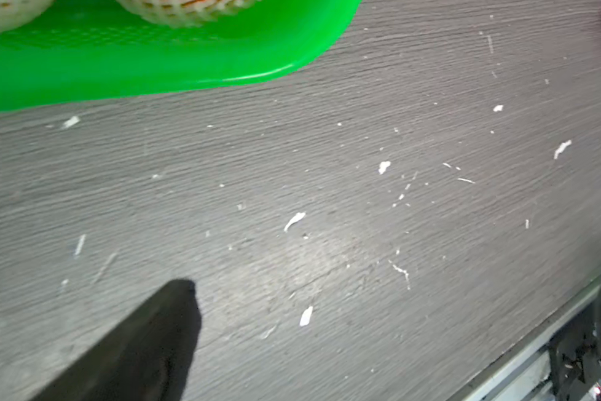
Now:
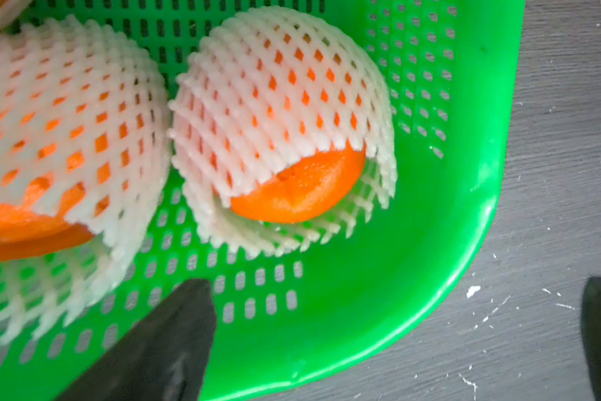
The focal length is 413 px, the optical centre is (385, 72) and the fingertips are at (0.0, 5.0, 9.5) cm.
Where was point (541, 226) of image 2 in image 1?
[428, 100]
